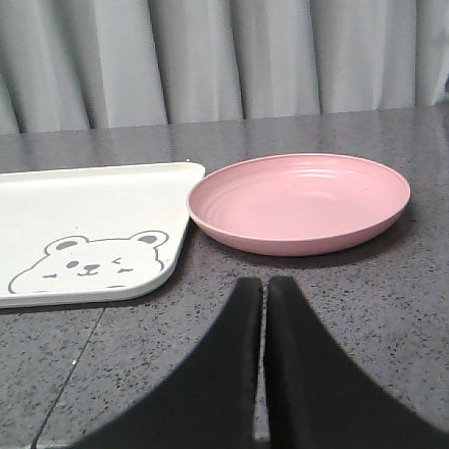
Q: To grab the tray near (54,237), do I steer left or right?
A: Going by the photo, left.
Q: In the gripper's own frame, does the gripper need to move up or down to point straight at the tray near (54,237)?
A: Move the gripper down.
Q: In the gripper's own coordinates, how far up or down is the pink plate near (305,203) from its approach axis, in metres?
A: Move the gripper 0.113 m down.
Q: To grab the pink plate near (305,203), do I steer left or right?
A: Going by the photo, right.
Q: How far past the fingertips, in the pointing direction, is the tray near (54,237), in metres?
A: 0.306 m ahead.
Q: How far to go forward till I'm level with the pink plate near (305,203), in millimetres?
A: 338 mm ahead.
